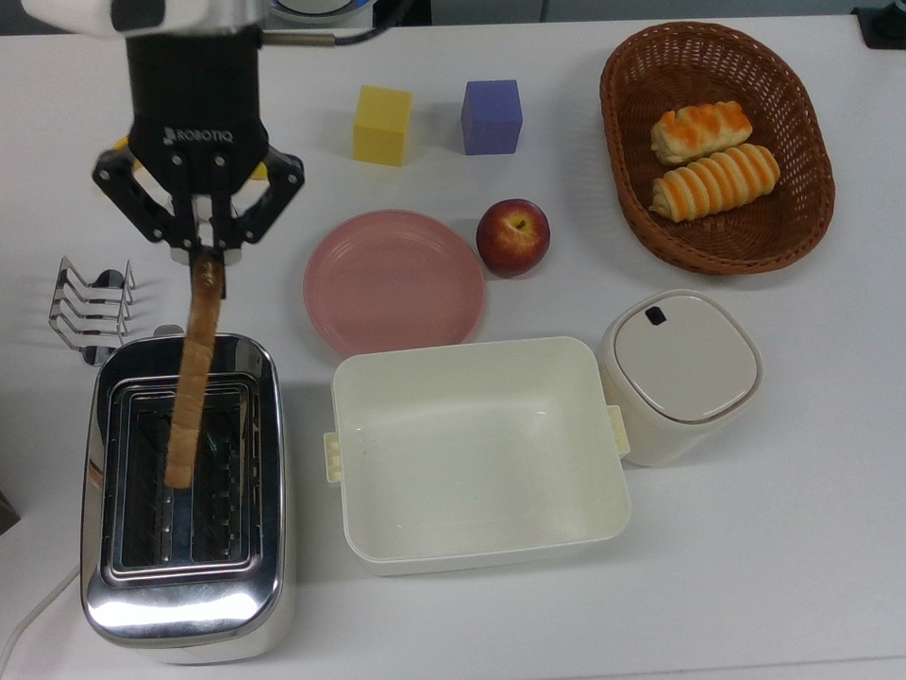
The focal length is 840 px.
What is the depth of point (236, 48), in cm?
46.1
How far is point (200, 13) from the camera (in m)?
0.431
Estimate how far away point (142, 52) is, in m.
0.457
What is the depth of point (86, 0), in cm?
39.1
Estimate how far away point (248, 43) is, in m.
0.468
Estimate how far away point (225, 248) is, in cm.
54.4
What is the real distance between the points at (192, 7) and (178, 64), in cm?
3.6
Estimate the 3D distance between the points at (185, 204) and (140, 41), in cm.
10.1
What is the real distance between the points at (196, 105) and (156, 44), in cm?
3.7
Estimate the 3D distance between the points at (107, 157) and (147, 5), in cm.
12.8
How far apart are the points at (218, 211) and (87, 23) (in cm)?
15.0
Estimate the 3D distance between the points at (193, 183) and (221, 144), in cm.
3.1
